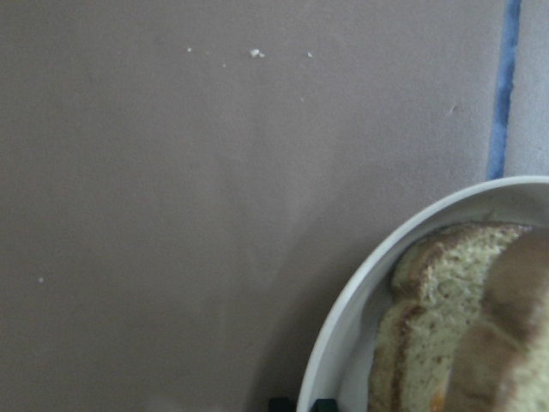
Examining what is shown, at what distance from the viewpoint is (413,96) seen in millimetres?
177

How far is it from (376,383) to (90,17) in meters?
0.160

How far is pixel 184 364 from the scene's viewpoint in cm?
14.5

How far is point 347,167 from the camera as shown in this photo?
6.55 inches

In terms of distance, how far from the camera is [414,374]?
0.129 metres

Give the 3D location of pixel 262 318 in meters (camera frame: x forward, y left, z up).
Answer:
(0.154, 0.005, -0.043)

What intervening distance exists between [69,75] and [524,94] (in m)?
0.203

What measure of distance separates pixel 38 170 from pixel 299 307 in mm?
106

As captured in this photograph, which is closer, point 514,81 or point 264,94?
point 264,94

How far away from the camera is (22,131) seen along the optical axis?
130 mm

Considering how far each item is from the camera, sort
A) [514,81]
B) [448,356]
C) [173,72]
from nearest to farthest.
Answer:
1. [448,356]
2. [173,72]
3. [514,81]

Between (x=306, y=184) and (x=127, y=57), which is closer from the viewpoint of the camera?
(x=127, y=57)

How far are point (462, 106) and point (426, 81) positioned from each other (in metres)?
0.022

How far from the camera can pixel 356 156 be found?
168mm

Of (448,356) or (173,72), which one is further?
(173,72)

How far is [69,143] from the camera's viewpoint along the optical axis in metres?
0.134

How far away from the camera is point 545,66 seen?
20.2 centimetres

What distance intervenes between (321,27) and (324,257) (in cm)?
9.4

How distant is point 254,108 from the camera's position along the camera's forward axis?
15.4 cm

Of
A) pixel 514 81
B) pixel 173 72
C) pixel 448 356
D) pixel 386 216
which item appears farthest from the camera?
pixel 514 81

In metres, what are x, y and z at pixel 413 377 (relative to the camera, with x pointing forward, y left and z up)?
(0.129, -0.045, -0.055)

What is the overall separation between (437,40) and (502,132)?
0.179 feet

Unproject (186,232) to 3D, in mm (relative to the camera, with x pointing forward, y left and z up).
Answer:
(146, 32, -9)
